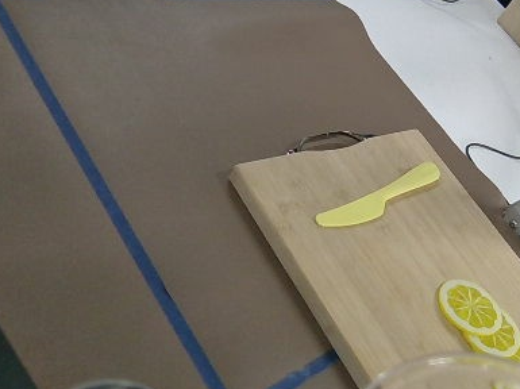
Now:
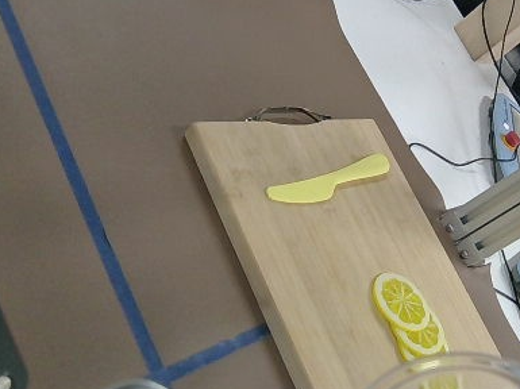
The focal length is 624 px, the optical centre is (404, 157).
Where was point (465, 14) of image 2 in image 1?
[506, 4]
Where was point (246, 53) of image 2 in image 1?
[281, 88]
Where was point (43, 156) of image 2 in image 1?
[97, 222]
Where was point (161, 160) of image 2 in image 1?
[210, 206]
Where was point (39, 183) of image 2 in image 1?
[96, 248]
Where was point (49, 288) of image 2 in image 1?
[117, 346]
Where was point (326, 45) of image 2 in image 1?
[360, 65]
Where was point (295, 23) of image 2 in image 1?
[326, 50]
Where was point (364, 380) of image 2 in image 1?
out of view
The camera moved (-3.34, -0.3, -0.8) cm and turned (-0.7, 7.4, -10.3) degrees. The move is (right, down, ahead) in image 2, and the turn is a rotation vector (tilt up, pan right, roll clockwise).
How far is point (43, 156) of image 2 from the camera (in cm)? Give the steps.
Same point in image 1: (97, 222)
Lens distortion: small
Corrected for the turn = (97, 222) rotated by (0.7, -7.4, 10.3) degrees = (-17, 151)
Parallax in x = -17 - 43 = -60 px
Pixels from centre = -17 - 404 = -421 px
Depth = (focal length * move right - pixels from centre * move ahead) / parallax = (624 * (-3.34) - (-421) * (-0.8)) / (-60) = (-2084.16 - 336.8) / (-60) = -2420.96 / (-60) = 40.3 cm
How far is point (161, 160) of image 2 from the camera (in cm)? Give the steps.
Same point in image 1: (210, 206)
Lens distortion: small
Corrected for the turn = (210, 206) rotated by (0.7, -7.4, 10.3) degrees = (113, 156)
Parallax in x = 113 - 161 = -48 px
Pixels from centre = 113 - 404 = -291 px
Depth = (focal length * move right - pixels from centre * move ahead) / parallax = (624 * (-3.34) - (-291) * (-0.8)) / (-48) = (-2084.16 - 232.8) / (-48) = -2316.96 / (-48) = 48.3 cm
